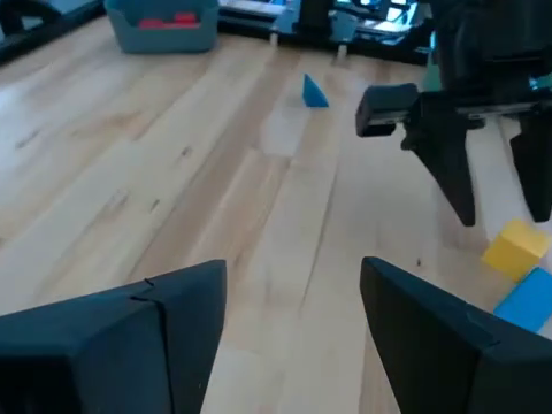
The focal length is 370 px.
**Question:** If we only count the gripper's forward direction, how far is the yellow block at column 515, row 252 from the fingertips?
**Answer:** That'd be 144 millimetres.

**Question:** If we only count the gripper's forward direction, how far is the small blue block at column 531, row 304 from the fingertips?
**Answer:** That'd be 112 millimetres.

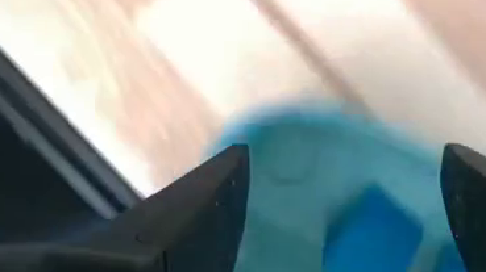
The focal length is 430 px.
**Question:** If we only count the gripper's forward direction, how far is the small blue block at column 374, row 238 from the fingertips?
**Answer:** That'd be 52 millimetres.

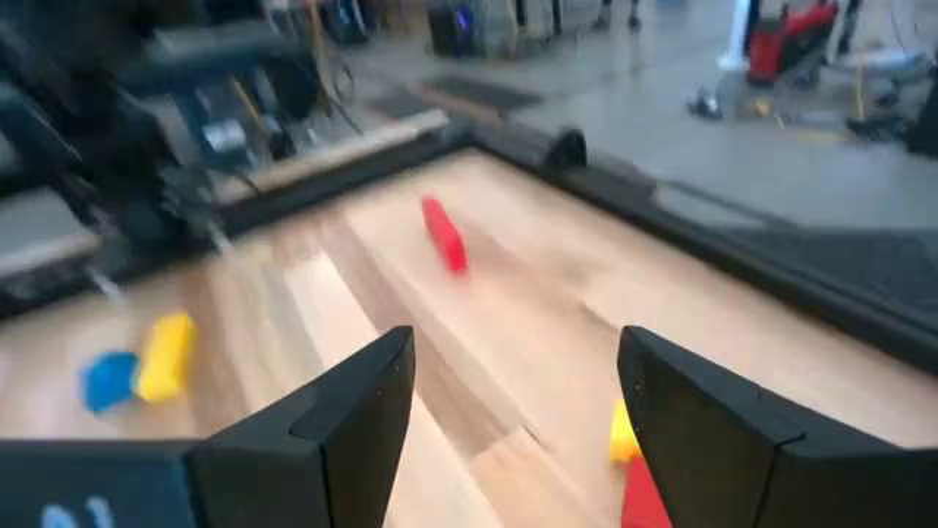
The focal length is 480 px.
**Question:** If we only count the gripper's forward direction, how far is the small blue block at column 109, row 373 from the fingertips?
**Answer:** That'd be 191 millimetres.

